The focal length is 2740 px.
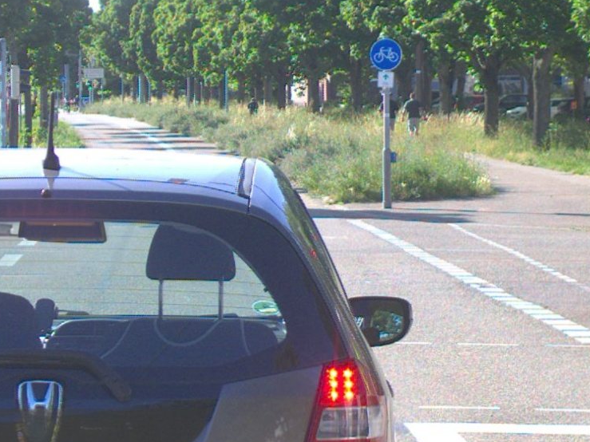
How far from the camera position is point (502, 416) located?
16223 millimetres

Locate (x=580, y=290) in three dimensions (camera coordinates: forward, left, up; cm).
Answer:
(2910, -303, -74)

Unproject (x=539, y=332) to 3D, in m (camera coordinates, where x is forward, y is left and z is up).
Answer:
(23.16, -2.06, -0.93)

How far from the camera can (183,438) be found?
566 cm

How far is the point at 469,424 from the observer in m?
15.6

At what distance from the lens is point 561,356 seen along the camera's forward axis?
67.9 feet

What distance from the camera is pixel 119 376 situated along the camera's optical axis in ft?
24.3

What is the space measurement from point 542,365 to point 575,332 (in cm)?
323

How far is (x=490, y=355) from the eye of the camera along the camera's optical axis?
67.5 feet

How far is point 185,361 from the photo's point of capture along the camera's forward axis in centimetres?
717

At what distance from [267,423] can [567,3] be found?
61.1m

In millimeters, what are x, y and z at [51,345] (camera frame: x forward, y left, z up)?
(7369, 657, -333)

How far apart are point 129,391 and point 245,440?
1519 millimetres

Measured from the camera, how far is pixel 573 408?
1685cm

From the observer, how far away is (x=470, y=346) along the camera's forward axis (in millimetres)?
21339
